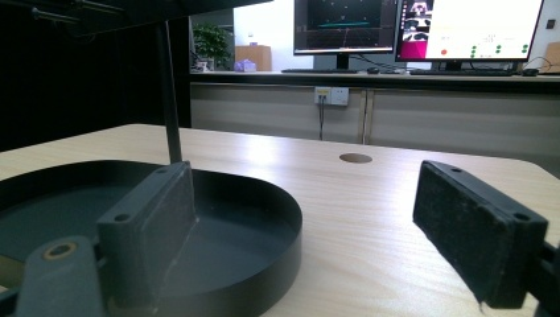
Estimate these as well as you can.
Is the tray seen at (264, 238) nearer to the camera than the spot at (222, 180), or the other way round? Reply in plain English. Comparing the spot at (222, 180) with the tray seen at (264, 238), the nearer to the camera is the tray seen at (264, 238).
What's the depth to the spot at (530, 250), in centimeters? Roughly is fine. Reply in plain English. From the viewpoint of this photo, the spot at (530, 250) is 6 cm away.
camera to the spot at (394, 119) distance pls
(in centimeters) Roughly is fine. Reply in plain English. The camera is separated from the spot at (394, 119) by 135 cm.
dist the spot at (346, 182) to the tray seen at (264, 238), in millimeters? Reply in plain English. Between the spot at (346, 182) and the tray seen at (264, 238), the distance is 159 mm.
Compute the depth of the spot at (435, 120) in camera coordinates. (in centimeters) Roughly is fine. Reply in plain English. The depth of the spot at (435, 120) is 127 cm.
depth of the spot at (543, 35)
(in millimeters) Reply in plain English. From the lens, the spot at (543, 35) is about 1449 mm away.
